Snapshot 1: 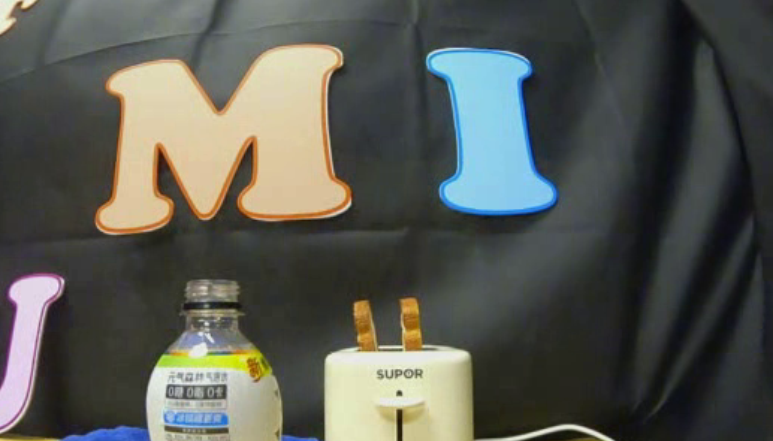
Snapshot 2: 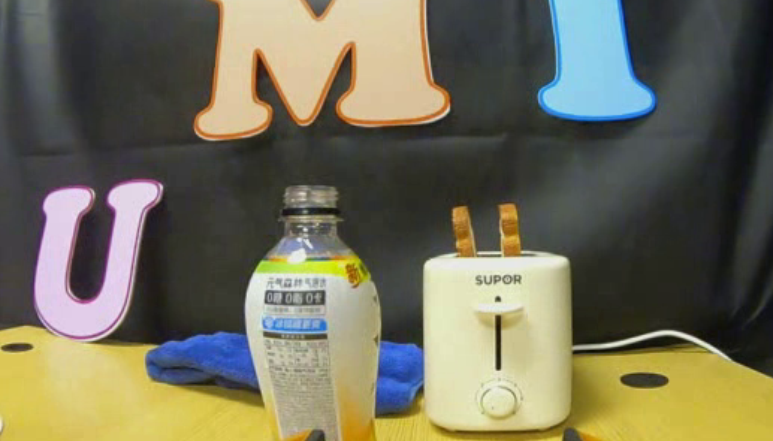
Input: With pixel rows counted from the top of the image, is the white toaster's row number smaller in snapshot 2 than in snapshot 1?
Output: Yes.
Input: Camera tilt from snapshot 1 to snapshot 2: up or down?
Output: Down.
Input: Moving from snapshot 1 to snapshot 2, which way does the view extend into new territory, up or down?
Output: Down.
